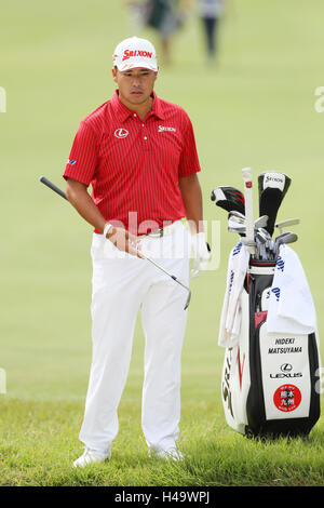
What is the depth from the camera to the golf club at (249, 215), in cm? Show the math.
Edges: (246, 167), (251, 253)
Real size across the view ~ 37.2 cm
Size in the image = sqrt((251 - 246)**2 + (253 - 167)**2) = 86 px
Focal length ~ 1970 px
Depth = focal length * real size / size in the image = 1970 * 37.2 / 86 = 852.1 cm
